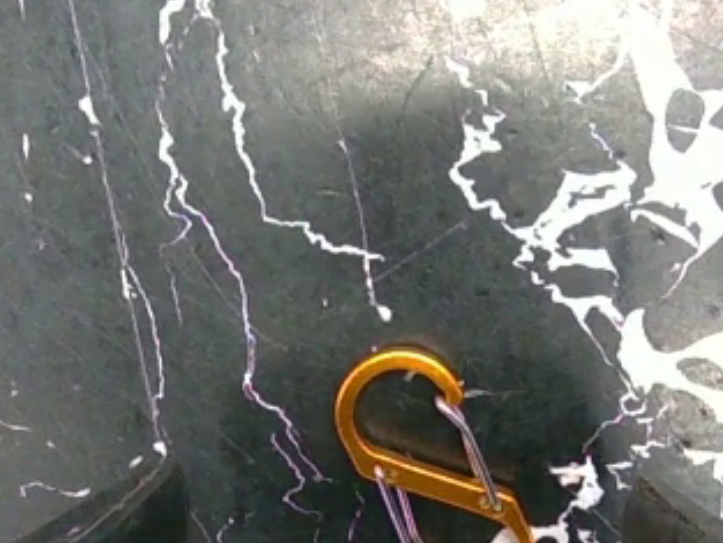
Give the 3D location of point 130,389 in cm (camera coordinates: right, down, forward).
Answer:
(-4.1, 2.1, 16.2)

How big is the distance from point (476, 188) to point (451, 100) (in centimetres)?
1.5

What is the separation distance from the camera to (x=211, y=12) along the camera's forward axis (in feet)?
0.49

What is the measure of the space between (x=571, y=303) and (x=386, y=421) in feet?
0.12

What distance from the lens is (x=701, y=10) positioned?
5.67 inches

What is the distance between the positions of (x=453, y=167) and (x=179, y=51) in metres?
0.05

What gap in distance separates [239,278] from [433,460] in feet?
0.15

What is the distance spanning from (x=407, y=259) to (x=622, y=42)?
4.9 centimetres

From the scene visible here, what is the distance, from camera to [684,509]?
119 millimetres

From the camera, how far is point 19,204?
159mm

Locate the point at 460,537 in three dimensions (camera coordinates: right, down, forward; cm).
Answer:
(1.8, 4.8, 16.0)

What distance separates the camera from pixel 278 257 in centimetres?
15.6

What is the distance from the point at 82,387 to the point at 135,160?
1.62 inches

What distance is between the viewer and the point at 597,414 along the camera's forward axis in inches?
6.10

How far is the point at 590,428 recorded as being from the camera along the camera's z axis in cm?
15.5

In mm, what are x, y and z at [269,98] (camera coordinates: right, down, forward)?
(-15, -28, 152)

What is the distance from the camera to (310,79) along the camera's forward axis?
0.496 feet

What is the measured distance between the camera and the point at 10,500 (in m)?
0.17
